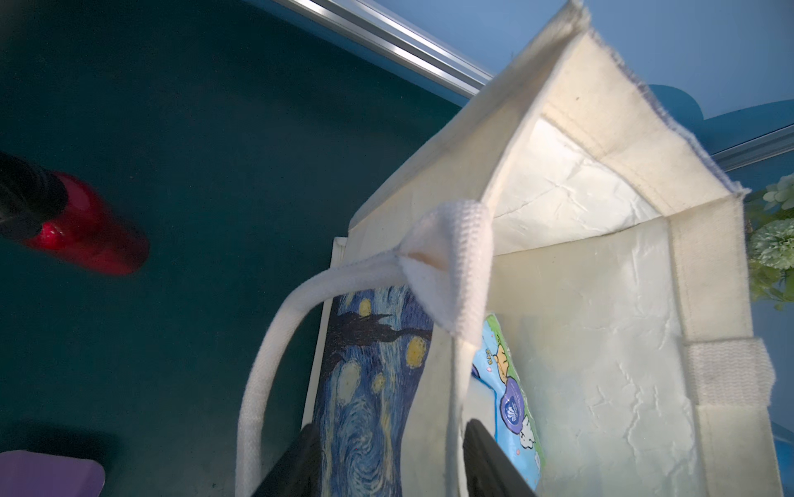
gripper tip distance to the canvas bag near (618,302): 8 inches
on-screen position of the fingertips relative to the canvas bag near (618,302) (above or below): below
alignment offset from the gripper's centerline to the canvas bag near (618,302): 6 inches right and 1 inch down
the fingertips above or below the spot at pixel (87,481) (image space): above
